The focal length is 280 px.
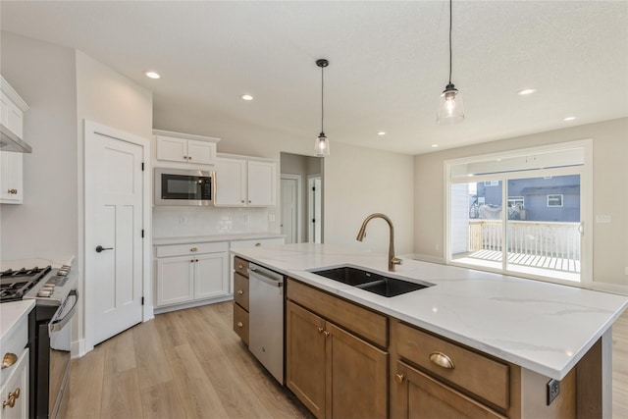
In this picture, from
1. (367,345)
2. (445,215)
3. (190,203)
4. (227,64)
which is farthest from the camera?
(445,215)

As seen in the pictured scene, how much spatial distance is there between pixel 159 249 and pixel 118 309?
2.40 feet

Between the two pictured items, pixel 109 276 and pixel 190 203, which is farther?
pixel 190 203

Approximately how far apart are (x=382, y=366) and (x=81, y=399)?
2018 millimetres

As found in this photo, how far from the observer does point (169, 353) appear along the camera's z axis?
2.47 m

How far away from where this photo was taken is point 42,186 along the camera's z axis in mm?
2277

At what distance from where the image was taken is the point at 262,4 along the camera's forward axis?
183 centimetres

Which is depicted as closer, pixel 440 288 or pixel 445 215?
pixel 440 288

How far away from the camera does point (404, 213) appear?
6887mm

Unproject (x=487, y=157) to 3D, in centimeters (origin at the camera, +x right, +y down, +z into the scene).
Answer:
(341, -102, 555)

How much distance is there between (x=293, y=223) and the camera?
252 inches

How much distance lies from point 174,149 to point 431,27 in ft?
9.85

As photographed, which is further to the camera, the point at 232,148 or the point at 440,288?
the point at 232,148

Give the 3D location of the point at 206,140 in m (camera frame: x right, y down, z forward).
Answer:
(-1.43, -0.91, 3.76)

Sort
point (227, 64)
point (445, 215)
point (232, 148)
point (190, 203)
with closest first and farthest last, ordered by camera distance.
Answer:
point (227, 64) < point (190, 203) < point (232, 148) < point (445, 215)

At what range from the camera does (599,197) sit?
169 inches

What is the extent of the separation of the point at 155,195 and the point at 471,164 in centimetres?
587

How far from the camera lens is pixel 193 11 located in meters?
1.91

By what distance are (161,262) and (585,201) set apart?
6.17 metres

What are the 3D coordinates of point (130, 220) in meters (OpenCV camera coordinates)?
(-1.90, 0.11, 2.92)

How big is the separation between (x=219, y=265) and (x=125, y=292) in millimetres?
1078

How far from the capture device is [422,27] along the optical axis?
6.81 feet

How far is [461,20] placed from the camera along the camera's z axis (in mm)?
1980
